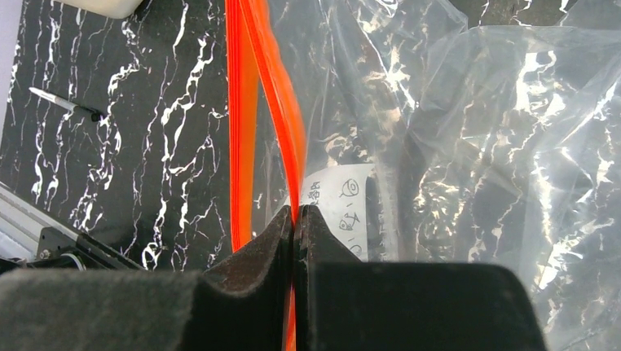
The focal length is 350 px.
<question>How much distance lies between the surface at (x=392, y=58) and the surface at (x=41, y=41), point to point? No need to be exact.</question>
<answer>roughly 53 cm</answer>
<question>the surface at (x=43, y=156) further from lens than the surface at (x=578, y=186)
Reply YES or NO.</question>
<answer>YES</answer>
<question>Please tell me the depth of the surface at (x=461, y=213) as seen from the camera. No need to be exact.</question>
<answer>roughly 27 cm</answer>
